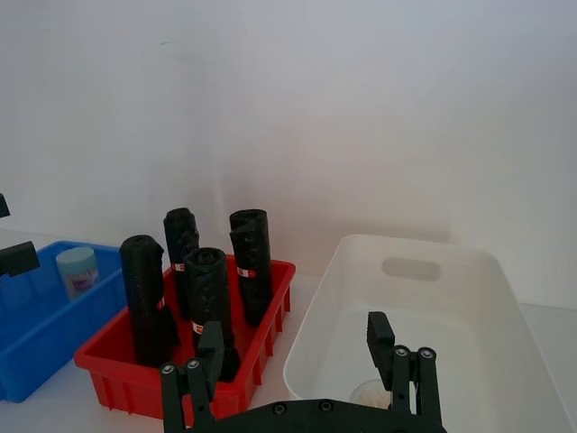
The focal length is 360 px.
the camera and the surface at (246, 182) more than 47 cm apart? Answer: yes
